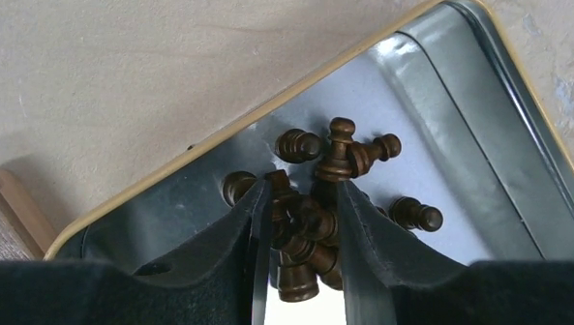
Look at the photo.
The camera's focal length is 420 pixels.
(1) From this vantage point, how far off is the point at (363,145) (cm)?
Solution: That's 18.5 cm.
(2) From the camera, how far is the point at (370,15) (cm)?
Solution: Its depth is about 20.2 cm.
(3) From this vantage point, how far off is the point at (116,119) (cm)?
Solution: It's roughly 17.6 cm from the lens.
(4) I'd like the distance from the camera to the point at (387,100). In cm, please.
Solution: Approximately 20.2 cm.
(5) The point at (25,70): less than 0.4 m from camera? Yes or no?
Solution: Yes.
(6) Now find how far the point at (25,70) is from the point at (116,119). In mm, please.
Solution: Around 38 mm.
